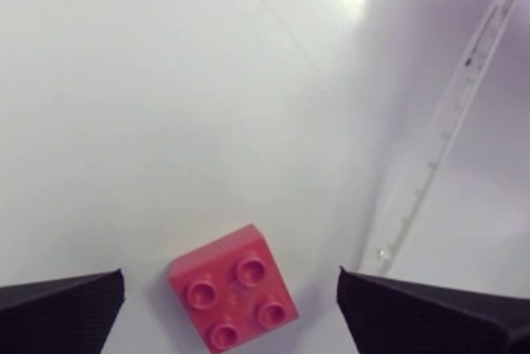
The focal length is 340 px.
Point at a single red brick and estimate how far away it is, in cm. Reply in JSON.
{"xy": [232, 291], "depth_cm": 10.3}
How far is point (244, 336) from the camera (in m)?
0.102
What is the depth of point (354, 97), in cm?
11.8
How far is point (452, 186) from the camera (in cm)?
12.7
